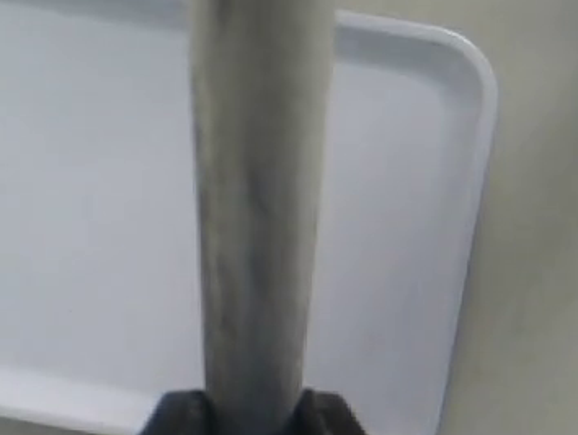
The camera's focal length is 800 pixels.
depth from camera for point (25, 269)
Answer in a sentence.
The distance between the lens and point (25, 269) is 13.8 inches.
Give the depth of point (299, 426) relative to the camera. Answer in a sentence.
From the viewpoint of this photo, point (299, 426) is 4.2 inches away.
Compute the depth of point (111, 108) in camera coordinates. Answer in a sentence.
The depth of point (111, 108) is 13.7 inches.
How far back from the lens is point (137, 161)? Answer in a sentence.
From the lens, point (137, 161) is about 13.8 inches away.
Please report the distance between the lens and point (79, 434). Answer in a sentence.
Relative to the camera, point (79, 434) sits at a depth of 13.8 inches.
